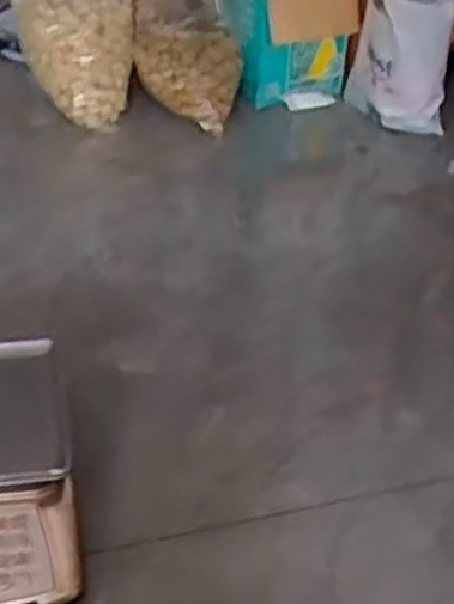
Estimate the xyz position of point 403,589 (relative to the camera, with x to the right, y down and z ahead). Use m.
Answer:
(0.177, 0.286, 0.914)

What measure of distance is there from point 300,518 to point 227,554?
0.095m

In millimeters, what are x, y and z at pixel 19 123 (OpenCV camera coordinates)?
(-364, -308, 1692)

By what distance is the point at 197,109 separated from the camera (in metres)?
1.695

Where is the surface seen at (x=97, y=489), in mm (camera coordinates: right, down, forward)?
(-144, 208, 1022)

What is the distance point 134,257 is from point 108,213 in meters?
0.109

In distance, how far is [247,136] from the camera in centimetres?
179.0

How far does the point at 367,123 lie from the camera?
1.775 m

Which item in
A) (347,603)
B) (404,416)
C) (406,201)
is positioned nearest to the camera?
(347,603)

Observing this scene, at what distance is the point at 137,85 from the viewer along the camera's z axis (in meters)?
1.722

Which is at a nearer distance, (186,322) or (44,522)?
(44,522)

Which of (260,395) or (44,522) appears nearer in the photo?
(44,522)

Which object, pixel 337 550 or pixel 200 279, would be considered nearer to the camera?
pixel 337 550

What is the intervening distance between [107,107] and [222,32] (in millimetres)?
239

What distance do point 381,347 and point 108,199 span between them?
52.4 cm

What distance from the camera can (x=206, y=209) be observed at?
1782 millimetres

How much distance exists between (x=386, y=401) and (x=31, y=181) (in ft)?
2.420

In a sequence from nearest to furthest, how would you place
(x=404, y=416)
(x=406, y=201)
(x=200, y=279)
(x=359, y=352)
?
1. (x=404, y=416)
2. (x=359, y=352)
3. (x=200, y=279)
4. (x=406, y=201)

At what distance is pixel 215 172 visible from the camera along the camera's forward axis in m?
1.757

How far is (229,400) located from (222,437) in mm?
84

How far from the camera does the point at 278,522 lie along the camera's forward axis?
38.72 inches

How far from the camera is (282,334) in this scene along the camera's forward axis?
1.313 m

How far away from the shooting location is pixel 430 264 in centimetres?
145.0
